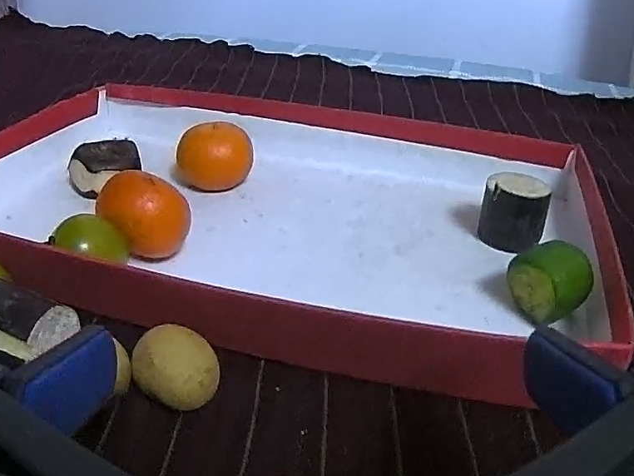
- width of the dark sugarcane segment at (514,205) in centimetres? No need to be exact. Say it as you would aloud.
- Three centimetres
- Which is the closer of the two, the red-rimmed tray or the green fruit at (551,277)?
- The green fruit
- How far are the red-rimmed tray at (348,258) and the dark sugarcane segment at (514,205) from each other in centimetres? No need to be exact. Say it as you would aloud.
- Eight centimetres
